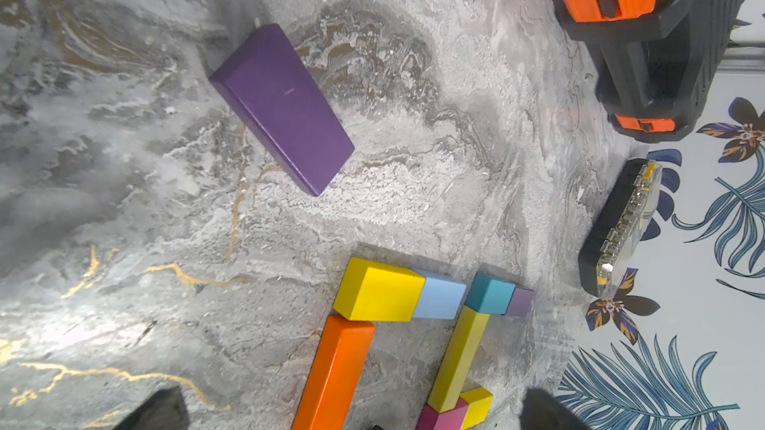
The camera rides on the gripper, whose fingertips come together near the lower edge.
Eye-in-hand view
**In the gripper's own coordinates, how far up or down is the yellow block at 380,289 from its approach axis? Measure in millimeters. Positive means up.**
-42

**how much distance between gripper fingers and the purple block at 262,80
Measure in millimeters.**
104

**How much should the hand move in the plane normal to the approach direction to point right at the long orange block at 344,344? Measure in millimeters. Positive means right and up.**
[-4, -64]

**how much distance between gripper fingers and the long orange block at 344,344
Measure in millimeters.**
105

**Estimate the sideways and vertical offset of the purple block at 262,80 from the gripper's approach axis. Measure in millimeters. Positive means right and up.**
[-32, 69]

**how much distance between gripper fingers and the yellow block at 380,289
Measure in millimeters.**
110

